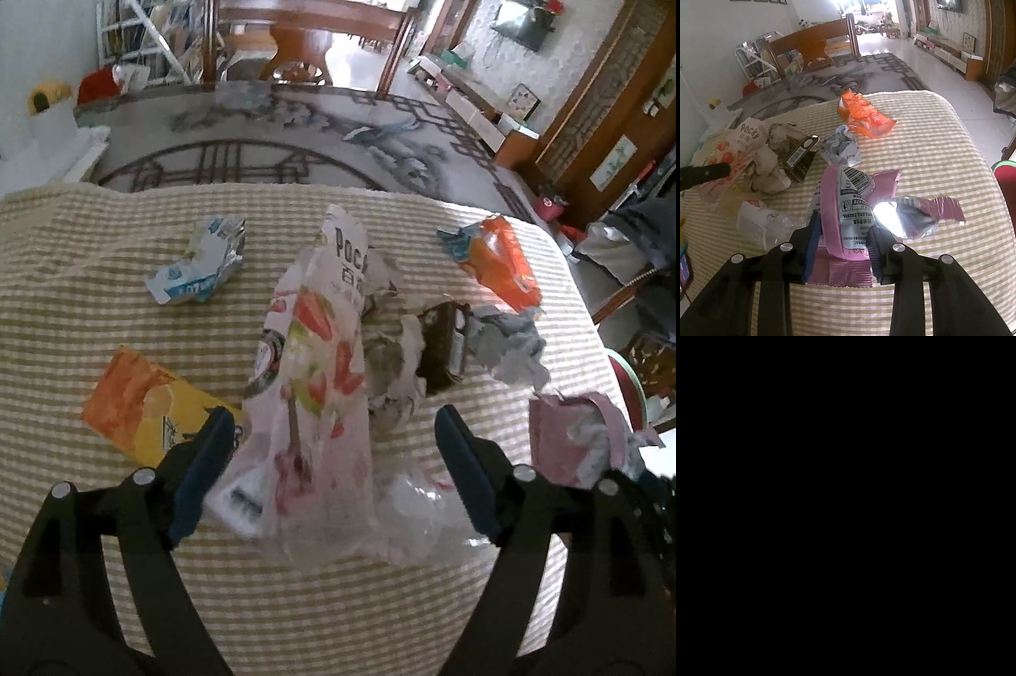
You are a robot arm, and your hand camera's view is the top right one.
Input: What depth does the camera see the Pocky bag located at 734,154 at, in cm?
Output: 20.6cm
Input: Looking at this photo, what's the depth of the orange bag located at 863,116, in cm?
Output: 23.9cm
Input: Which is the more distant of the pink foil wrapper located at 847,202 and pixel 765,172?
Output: pixel 765,172
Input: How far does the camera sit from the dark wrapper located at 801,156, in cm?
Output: 23.5cm
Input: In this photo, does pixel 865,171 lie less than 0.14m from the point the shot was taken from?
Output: no
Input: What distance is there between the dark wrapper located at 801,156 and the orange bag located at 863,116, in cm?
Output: 10.9cm
